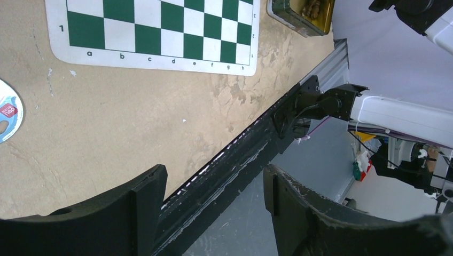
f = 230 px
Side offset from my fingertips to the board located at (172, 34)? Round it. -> Roughly 8 cm left.
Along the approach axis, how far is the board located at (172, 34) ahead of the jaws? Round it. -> Still 25 cm.
